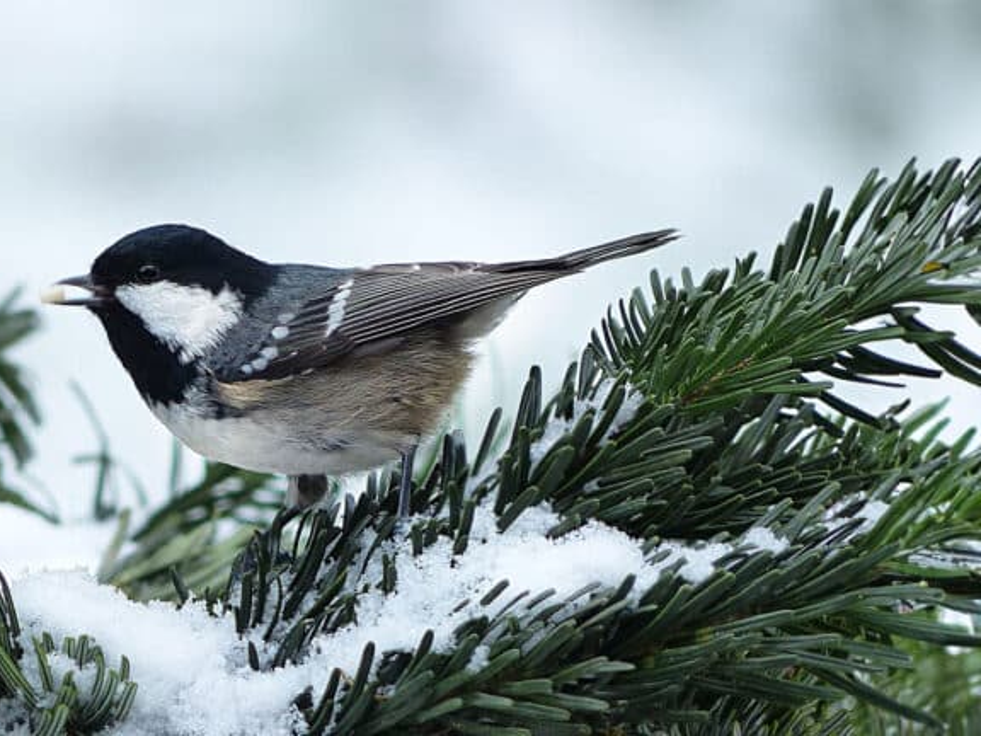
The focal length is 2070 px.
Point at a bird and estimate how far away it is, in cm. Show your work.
Location: (302, 348)
Endpoints: (46, 302), (675, 235)
Apparent size = sqrt((675 - 46)^2 + (302 - 235)^2) = 633 px
True size: about 10.7 cm
Depth = focal length * true size / apparent size = 2070 * 10.7 / 633 = 35.0 cm
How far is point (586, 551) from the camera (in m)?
0.240
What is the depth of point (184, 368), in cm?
34.7
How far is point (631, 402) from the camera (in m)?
0.263
